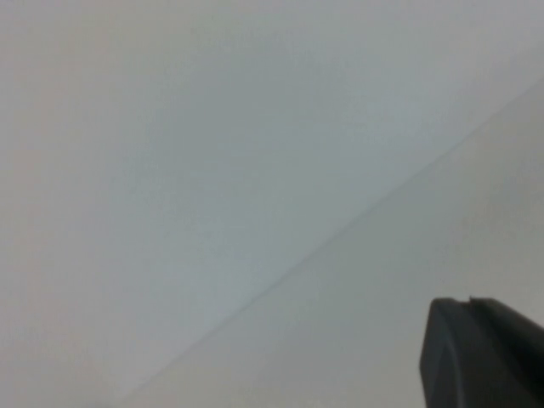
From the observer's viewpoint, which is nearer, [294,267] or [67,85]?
[67,85]

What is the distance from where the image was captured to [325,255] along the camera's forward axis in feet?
2.051

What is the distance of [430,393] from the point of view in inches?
4.33

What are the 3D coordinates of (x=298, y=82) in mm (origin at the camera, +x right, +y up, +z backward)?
(24, 121, -493)

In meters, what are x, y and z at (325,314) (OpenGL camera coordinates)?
(0.056, -0.116, -0.565)

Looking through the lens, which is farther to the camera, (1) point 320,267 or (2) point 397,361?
(1) point 320,267

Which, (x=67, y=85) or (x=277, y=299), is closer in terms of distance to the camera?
(x=67, y=85)

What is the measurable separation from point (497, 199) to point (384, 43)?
0.660 ft

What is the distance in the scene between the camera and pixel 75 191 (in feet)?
1.480

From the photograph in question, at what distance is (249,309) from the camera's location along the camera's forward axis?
0.631 meters

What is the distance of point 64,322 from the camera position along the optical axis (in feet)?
1.687

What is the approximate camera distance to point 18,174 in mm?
423

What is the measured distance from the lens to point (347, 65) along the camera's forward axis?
1.667 feet

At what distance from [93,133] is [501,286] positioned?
1.265ft

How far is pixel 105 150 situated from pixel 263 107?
0.149 m

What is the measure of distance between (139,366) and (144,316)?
0.244 feet

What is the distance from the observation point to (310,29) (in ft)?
1.546

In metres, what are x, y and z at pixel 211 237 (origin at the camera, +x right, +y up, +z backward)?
(-0.066, -0.030, -0.541)

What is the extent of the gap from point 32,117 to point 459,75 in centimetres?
43.4

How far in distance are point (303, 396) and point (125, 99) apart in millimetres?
325

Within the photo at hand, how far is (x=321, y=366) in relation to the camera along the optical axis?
523 millimetres
